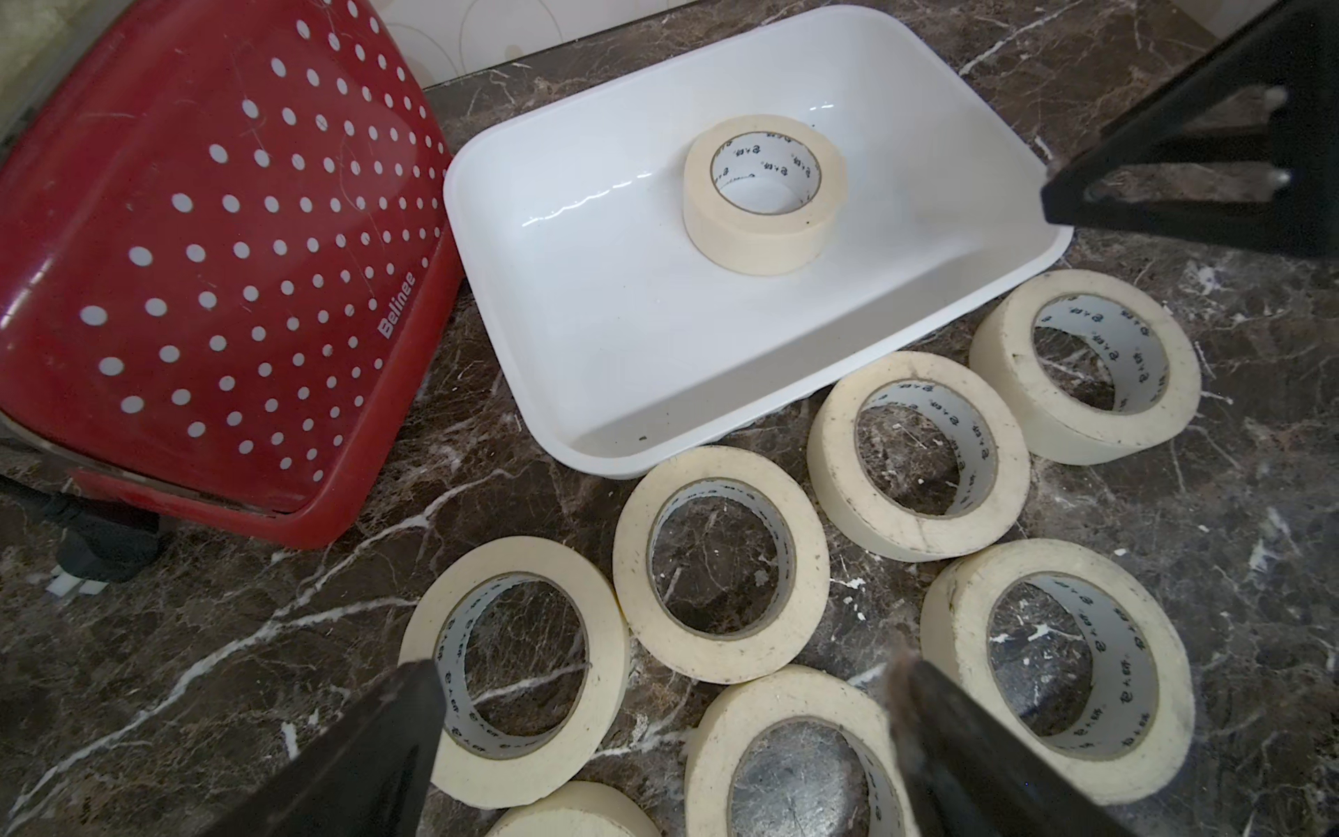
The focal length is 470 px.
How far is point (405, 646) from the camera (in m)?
0.240
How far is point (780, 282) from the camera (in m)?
0.351
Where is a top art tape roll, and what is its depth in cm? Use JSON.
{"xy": [764, 169], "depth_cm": 37.9}
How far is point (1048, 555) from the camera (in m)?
0.249
